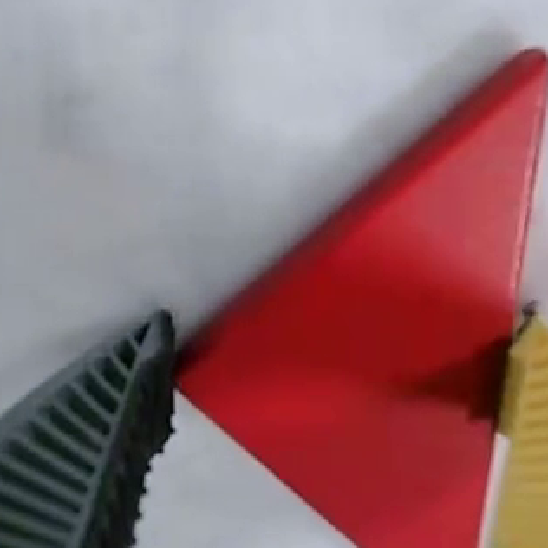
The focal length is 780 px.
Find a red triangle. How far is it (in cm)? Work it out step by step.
Location: (352, 366)
Edges: (243, 293), (508, 335)
Span in the image = √((508 − 243)² + (335 − 293)²) = 268 px
Physical span ≈ 3.8 cm
Depth = focal length × physical span / span in the image = 780 × 3.8 / 268 = 11.1 cm
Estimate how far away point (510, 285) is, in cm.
11.0
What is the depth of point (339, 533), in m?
0.13
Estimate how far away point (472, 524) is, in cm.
12.5
